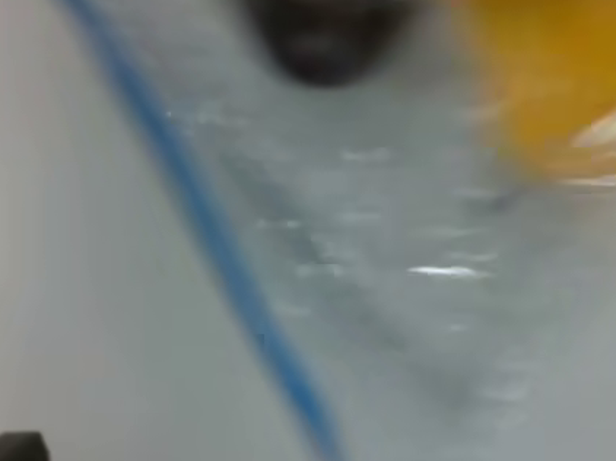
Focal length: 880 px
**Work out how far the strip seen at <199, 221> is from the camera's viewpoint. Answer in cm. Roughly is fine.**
About 36 centimeters from the camera.

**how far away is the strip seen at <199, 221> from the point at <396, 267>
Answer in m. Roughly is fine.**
My estimate is 0.10 meters.

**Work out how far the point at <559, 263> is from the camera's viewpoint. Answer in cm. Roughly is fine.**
Around 26 centimeters.

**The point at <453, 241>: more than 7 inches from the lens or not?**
Yes.

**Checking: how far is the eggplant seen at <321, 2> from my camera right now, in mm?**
309 millimeters.

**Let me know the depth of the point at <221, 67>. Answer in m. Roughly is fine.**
Somewhere near 0.35 meters.

